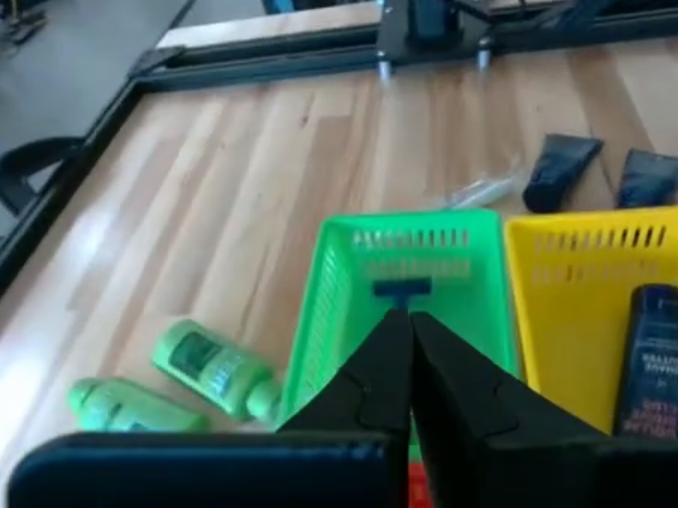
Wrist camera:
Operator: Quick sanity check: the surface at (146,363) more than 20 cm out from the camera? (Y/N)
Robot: Y
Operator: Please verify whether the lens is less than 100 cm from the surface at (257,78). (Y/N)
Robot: Y
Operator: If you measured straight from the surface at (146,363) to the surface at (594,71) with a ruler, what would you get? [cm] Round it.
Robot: 49 cm
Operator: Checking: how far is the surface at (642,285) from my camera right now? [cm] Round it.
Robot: 27 cm
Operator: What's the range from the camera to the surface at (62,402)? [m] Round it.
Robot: 0.34 m
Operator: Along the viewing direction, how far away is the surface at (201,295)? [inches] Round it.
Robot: 15 in
